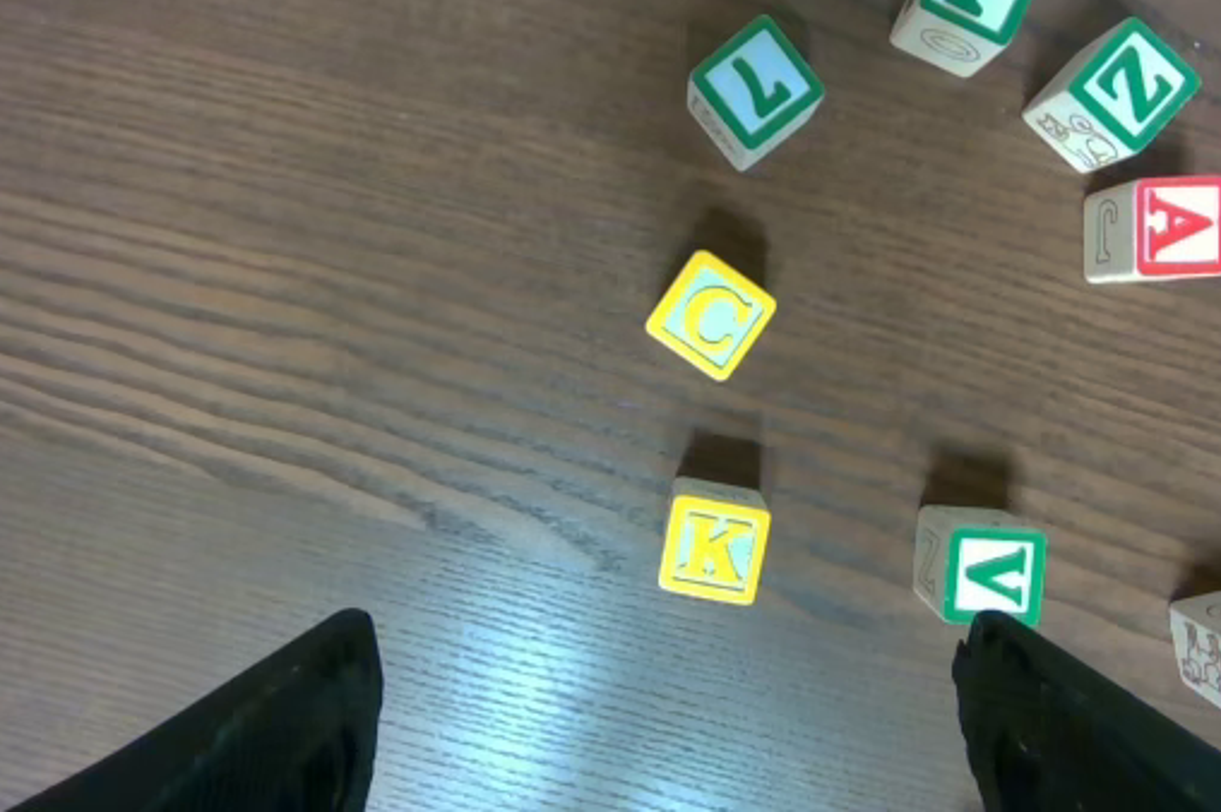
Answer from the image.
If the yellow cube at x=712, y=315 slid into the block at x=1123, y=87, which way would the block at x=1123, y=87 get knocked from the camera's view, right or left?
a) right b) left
a) right

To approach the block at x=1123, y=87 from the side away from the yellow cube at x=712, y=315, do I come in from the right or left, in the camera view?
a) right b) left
a) right

